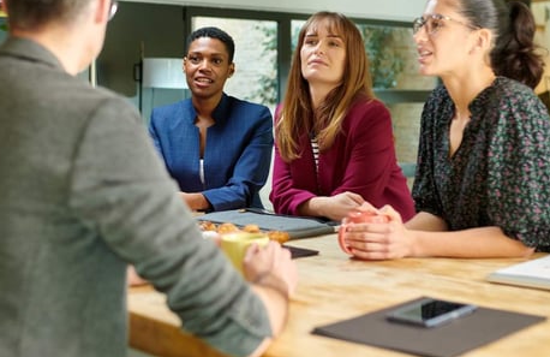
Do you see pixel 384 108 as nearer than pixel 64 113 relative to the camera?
No

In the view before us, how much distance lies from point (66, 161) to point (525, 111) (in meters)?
1.35

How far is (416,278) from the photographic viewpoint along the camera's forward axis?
1.94 meters

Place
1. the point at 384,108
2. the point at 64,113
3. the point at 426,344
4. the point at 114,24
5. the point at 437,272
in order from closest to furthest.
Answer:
1. the point at 64,113
2. the point at 426,344
3. the point at 437,272
4. the point at 384,108
5. the point at 114,24

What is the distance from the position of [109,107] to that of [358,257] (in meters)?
1.05

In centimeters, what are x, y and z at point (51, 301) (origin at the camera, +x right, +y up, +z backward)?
(-29, -16, -122)

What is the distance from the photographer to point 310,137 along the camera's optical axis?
3.14m

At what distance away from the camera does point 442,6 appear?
2378 millimetres

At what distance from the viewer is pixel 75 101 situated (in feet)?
4.00

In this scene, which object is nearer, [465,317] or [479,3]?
[465,317]

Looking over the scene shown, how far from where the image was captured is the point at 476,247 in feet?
7.21

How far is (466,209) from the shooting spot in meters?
2.36

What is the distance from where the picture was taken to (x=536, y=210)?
218cm

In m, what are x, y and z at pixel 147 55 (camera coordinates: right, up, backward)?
(-0.96, 0.92, -7.11)

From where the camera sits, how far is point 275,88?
8.52 m

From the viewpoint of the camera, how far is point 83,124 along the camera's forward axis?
1.20 meters

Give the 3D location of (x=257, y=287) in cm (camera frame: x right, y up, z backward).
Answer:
(-3, -18, -153)

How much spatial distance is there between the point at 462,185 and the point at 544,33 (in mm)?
8358

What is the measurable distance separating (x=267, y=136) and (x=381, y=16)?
599 centimetres

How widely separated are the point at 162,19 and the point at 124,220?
247 inches

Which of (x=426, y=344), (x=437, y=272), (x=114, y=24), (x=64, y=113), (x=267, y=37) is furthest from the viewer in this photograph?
(x=267, y=37)

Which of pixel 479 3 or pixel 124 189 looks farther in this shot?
pixel 479 3

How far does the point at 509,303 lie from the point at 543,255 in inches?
22.4
